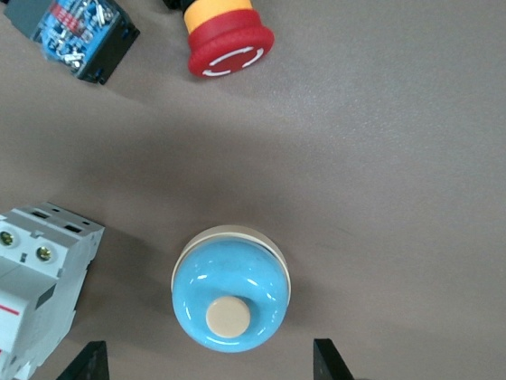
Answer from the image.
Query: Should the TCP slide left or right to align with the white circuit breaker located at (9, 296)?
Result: left
